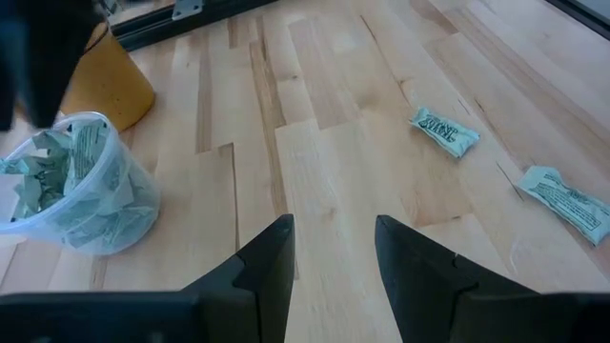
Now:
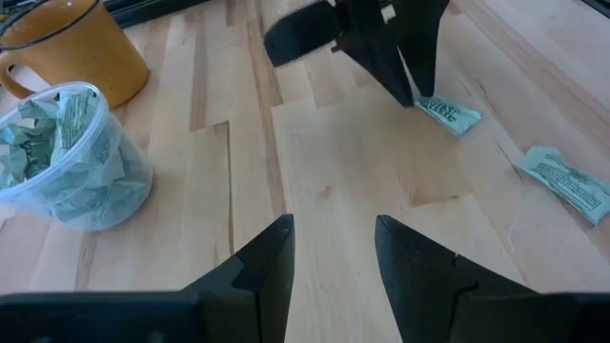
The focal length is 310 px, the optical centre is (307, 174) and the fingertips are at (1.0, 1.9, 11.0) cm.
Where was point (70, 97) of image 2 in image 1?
[82, 128]
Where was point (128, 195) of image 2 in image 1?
[137, 220]
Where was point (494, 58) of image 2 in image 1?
[491, 77]
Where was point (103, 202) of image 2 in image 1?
[113, 228]
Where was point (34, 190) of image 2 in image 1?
[49, 219]
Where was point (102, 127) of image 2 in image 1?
[113, 156]
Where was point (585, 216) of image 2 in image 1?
[586, 236]
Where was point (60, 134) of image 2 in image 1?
[73, 164]
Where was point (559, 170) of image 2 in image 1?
[558, 190]
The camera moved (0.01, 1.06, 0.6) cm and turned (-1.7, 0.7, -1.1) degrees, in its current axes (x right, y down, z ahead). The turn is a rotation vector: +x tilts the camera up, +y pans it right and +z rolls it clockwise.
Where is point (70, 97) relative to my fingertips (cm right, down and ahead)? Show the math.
Same point in image 1: (82, 128)
Lens distortion: small
Corrected for the turn = (82, 128) rotated by (1.7, -0.7, 1.1) degrees = (76, 114)
Parallax in y = 114 - 97 = 17 px
Pixels from centre = 114 - 174 = -60 px
Depth = (focal length * move down - pixels from centre * move ahead) / parallax = (310 * 1.06 - (-60) * 0.6) / 17 = (328.6 - (-36)) / 17 = 364.6 / 17 = 21.4 cm
Right of the camera ~ -16.6 cm
Down from the camera ~ -5.4 cm
Offset = (right, down, depth) - fingertips = (-16.6, -5.4, 21.4) - (1.0, 1.9, 11.0) = (-17.6, -7.3, 10.4) cm
Is that point where the fingertips would close? no
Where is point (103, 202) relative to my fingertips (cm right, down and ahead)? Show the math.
Same point in image 1: (113, 228)
Lens distortion: small
Corrected for the turn = (113, 228) rotated by (1.7, -0.7, 1.1) degrees = (108, 215)
Parallax in y = 215 - 202 = 13 px
Pixels from centre = 215 - 174 = 41 px
Depth = (focal length * move down - pixels from centre * move ahead) / parallax = (310 * 1.06 - 41 * 0.6) / 13 = (328.6 - 24.6) / 13 = 304 / 13 = 23.4 cm
Right of the camera ~ -15.6 cm
Down from the camera ~ 2.1 cm
Offset = (right, down, depth) - fingertips = (-15.6, 2.1, 23.4) - (1.0, 1.9, 11.0) = (-16.6, 0.2, 12.4) cm
Is that point where the fingertips would close? no
